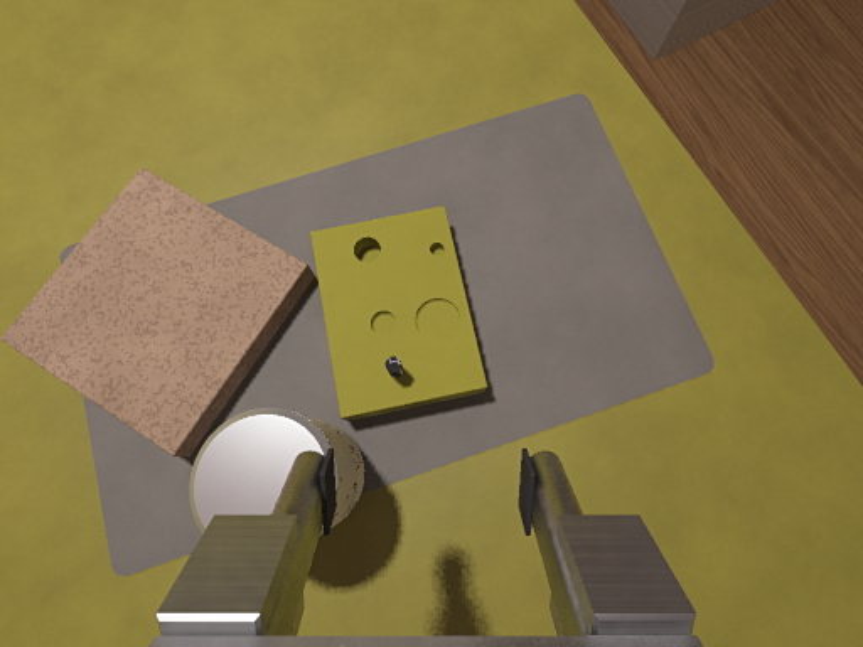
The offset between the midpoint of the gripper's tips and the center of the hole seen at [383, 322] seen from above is 10.2 centimeters.
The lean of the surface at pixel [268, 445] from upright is 90°.
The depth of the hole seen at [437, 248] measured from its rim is 0.9 centimeters.
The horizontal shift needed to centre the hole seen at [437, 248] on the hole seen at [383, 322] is 6.6 centimeters.
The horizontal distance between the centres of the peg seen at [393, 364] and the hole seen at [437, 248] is 9.2 centimeters.
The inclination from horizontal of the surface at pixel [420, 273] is 0°.
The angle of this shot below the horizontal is 76°.
